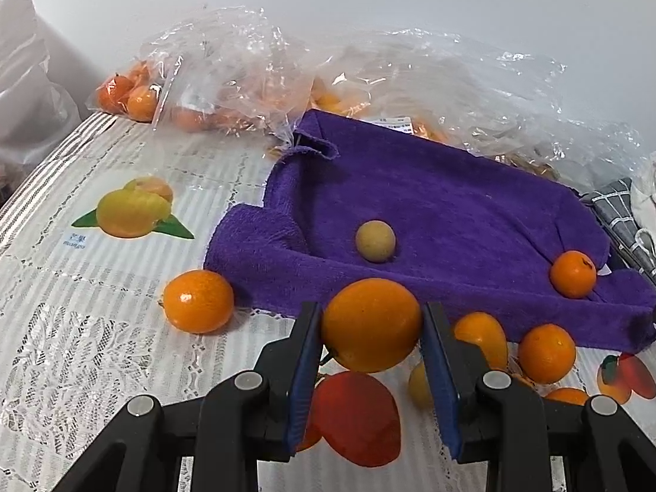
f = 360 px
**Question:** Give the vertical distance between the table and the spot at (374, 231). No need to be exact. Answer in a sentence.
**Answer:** It's 25 mm up.

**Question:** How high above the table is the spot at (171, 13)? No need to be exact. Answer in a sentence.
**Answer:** Its height is 86 mm.

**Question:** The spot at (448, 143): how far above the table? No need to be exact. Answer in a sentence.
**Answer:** Its height is 35 mm.

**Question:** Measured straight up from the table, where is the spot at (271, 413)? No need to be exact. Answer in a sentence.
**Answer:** It's 86 mm up.

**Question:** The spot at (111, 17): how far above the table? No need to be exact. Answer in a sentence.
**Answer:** It's 77 mm up.

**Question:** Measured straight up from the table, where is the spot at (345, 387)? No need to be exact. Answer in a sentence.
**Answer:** It's 0 mm up.

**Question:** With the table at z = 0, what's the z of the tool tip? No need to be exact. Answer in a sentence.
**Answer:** The drop is 64 mm.

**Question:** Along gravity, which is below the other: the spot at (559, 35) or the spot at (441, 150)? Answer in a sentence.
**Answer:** The spot at (441, 150) is lower.

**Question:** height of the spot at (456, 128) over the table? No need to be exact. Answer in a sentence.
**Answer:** Its height is 47 mm.

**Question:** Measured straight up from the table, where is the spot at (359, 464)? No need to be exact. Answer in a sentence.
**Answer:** Its height is 0 mm.

